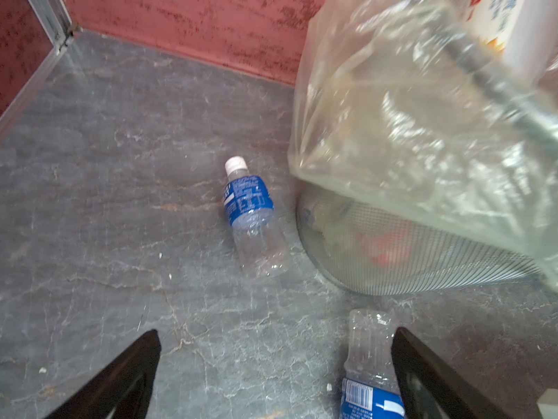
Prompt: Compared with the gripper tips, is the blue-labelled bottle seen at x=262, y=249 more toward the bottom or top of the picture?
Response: Top

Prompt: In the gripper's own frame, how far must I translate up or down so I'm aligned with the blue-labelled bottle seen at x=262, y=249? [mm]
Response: Down: 114 mm

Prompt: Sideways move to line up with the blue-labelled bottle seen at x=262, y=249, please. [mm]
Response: Left: 18 mm

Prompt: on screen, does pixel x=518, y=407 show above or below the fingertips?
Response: Below

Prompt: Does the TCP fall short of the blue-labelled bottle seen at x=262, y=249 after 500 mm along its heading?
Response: No

